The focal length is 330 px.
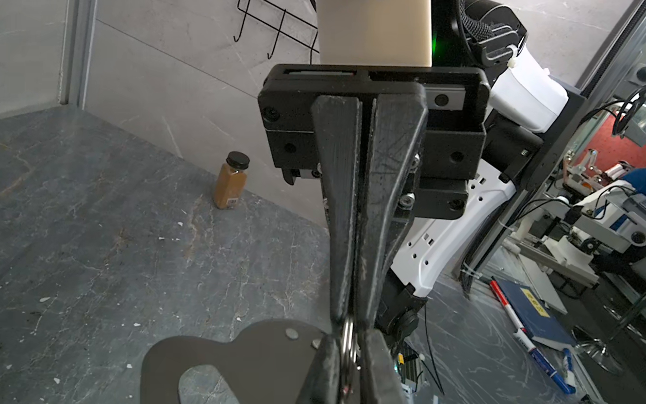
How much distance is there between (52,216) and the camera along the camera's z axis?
0.525 metres

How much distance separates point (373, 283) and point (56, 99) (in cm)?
94.0

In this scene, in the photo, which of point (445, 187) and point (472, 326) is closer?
point (445, 187)

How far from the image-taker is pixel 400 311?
0.457 m

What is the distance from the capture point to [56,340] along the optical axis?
40.3 cm

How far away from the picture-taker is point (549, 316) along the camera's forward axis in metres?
0.821

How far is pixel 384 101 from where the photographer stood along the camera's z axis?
4.77 inches

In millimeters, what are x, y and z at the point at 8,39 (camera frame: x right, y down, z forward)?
(-571, -280, 624)

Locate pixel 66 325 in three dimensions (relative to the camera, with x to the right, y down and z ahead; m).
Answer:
(-0.291, 0.129, 0.418)

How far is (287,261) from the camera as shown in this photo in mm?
639

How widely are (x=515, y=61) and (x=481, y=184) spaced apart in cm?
17.9

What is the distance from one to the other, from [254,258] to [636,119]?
682mm

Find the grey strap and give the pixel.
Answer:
[160, 375]

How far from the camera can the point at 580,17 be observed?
1.806ft

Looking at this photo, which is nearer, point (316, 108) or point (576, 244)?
point (316, 108)

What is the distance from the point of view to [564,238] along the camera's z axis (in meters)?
1.171

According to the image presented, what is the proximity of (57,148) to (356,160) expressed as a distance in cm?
72.5

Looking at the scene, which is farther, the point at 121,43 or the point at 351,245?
the point at 121,43
